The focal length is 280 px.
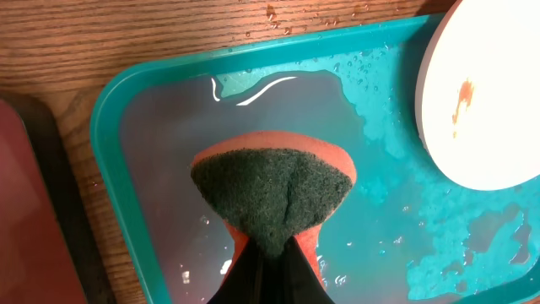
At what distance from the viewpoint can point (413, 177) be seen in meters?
0.25

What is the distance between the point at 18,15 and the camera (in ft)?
0.54

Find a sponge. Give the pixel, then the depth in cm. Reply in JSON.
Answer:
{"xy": [270, 194], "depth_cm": 8.4}

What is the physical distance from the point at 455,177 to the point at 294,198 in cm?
21.0

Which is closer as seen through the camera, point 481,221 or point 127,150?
point 127,150

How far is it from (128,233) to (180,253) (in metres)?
0.04

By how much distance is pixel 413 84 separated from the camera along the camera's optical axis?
0.23 m

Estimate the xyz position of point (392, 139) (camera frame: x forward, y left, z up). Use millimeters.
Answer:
(234, -104, 11)

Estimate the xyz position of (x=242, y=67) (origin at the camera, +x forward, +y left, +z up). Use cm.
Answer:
(19.4, 2.0, 6.1)

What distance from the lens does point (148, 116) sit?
191 mm

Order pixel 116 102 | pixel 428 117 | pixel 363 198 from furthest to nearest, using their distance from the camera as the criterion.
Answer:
1. pixel 363 198
2. pixel 428 117
3. pixel 116 102

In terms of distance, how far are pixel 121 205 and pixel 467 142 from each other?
285mm

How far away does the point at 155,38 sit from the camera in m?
0.18

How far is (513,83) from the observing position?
9.21 inches

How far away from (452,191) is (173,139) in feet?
0.84

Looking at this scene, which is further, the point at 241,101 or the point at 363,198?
the point at 363,198

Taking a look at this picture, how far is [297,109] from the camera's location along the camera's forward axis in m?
0.21

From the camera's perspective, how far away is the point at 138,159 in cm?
19.7
